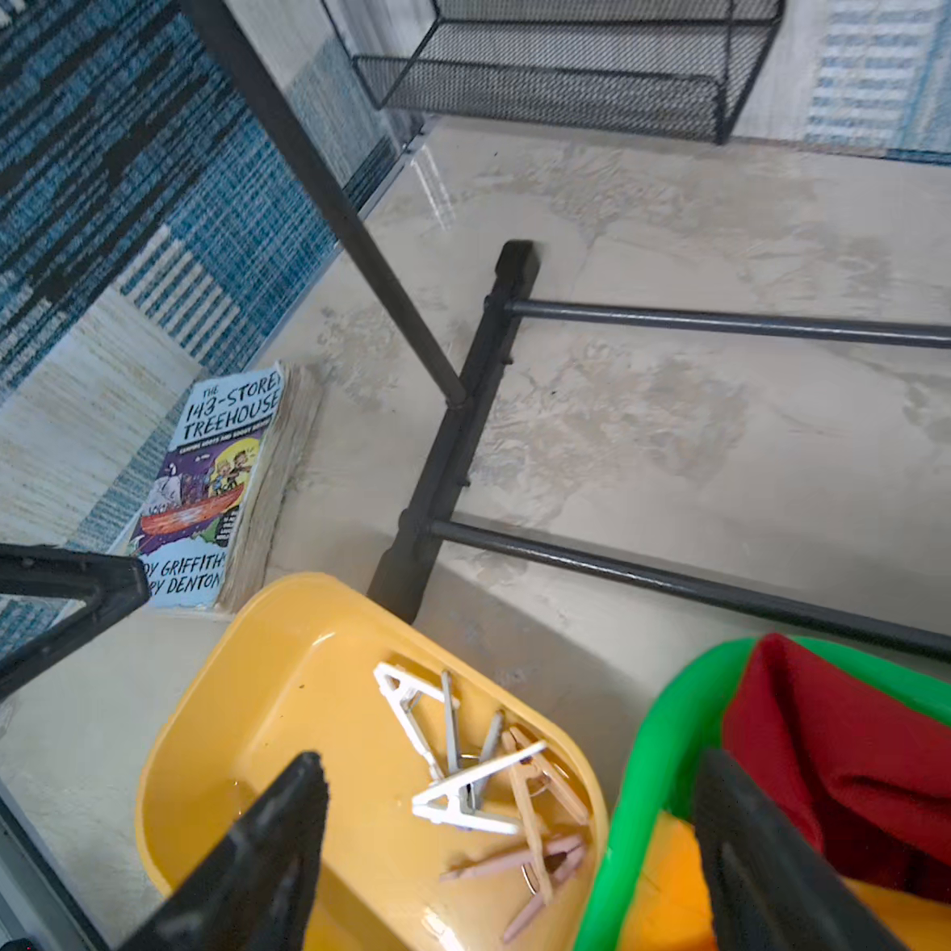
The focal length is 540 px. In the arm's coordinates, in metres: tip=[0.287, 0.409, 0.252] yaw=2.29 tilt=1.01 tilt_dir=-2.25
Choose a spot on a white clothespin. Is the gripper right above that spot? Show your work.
White clothespin: pixel (449, 812)
Where the gripper would land: (609, 809)
Error right in the image ~ -0.091 m
Error up in the image ~ -0.002 m
Image right, in the arm's axes = (cos(yaw), sin(yaw)) = (cos(2.29), sin(2.29)) = (-0.659, 0.752)
Image up, in the arm's axes = (-sin(yaw), cos(yaw)) = (-0.752, -0.659)
Move = error right * image right + error up * image up = -0.091 * (-0.659, 0.752) + (-0.002) * (-0.752, -0.659) = (0.061, -0.067) m
Goal = tip + move = (0.287, 0.409) + (0.061, -0.067) = (0.348, 0.342) m
Length of the move = sqrt(0.061**2 + (-0.067)**2) = 0.091 m
Lined up (within 0.02 m)? 0.091 >= 0.02, so no
